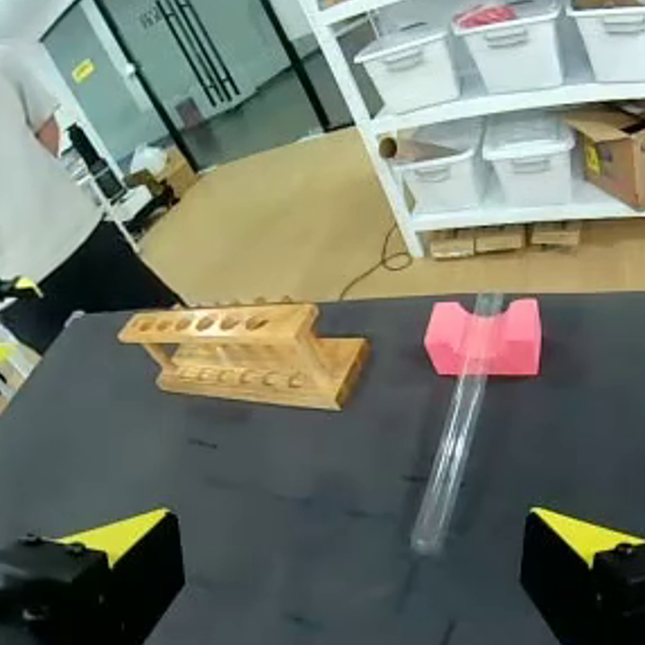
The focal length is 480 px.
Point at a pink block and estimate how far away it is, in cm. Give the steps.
Position in the image: (515, 348)
Endpoints: (425, 337), (540, 337)
Size in pixels = 540 − 425 = 115 px
Real size ≈ 8.4 cm
Distance = focal length × real size / size in pixels = 480 × 8.4 / 115 = 35.1 cm
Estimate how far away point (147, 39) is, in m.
3.22
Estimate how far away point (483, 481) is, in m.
0.29
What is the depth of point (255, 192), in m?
3.10
